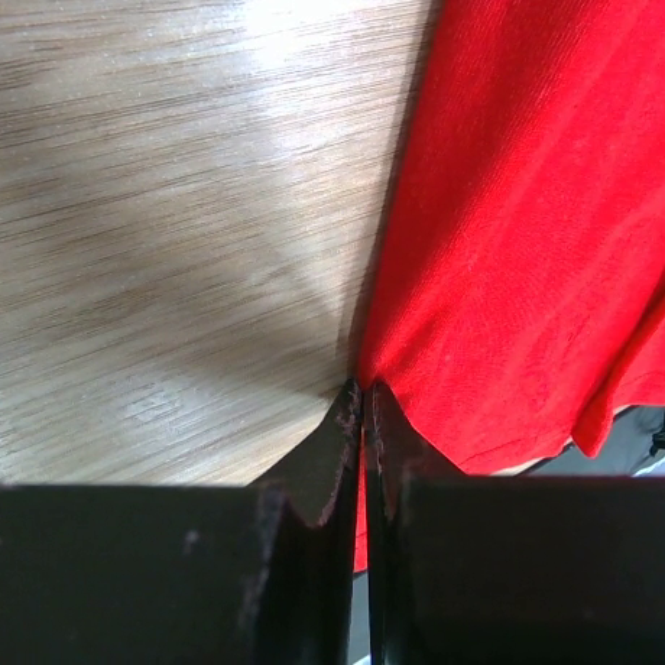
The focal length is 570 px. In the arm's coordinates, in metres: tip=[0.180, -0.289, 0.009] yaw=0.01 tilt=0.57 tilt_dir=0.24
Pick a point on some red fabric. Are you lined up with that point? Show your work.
Red fabric: at (622, 152)
Spot straight below the gripper: (364, 390)
Offset right in the picture ~ 0.077 m
Offset up in the picture ~ 0.048 m
Picture right, in the arm's axes = (cos(yaw), sin(yaw)) = (cos(0.01), sin(0.01)) = (1.000, 0.010)
Picture up, in the arm's axes = (-sin(yaw), cos(yaw)) = (-0.010, 1.000)
Move = offset right * picture right + offset up * picture up = 0.077 * (1.000, 0.010) + 0.048 * (-0.010, 1.000) = (0.077, 0.049) m
Target = tip + move = (0.180, -0.289) + (0.077, 0.049) = (0.257, -0.240) m
Length of the move = sqrt(0.077**2 + 0.049**2) = 0.091 m
Lined up (within 0.02 m)? 0.091 >= 0.02, so no
